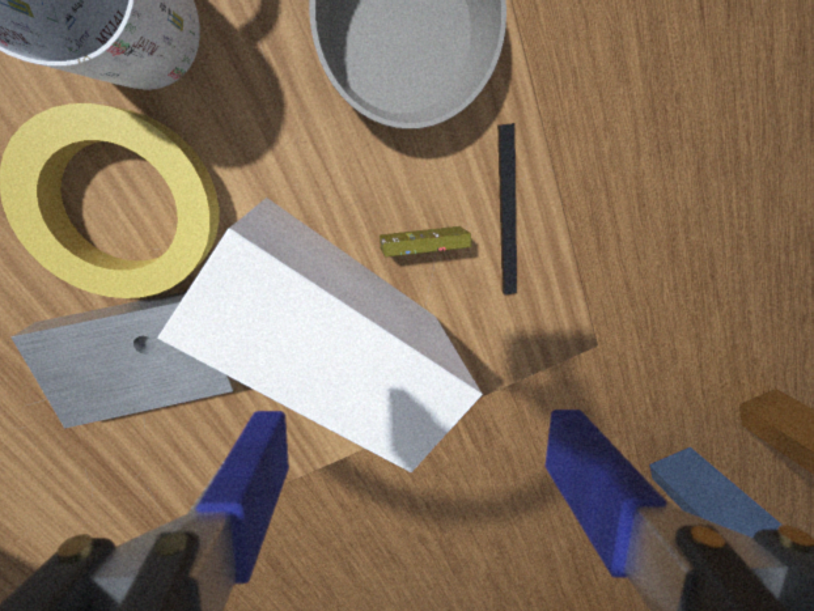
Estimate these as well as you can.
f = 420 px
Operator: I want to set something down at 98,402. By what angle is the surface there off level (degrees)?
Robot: About 0 degrees.
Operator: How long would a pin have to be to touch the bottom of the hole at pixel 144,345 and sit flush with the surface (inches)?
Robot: About 0.3 in.
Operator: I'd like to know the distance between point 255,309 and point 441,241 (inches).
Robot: About 5.4 in.
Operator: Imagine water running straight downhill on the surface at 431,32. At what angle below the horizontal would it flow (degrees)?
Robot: About 0 degrees.
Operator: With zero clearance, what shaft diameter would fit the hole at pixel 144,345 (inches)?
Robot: About 0.5 in.
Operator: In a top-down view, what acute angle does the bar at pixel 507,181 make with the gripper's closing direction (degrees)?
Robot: About 82 degrees.
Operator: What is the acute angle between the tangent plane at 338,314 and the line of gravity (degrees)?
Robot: About 90 degrees.
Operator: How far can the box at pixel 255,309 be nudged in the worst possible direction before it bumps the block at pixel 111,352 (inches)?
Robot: About 0.6 in.
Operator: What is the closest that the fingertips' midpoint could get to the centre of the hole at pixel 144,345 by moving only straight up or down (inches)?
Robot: About 6.2 in.
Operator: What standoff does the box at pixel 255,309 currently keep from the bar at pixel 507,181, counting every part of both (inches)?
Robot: About 2.2 in.
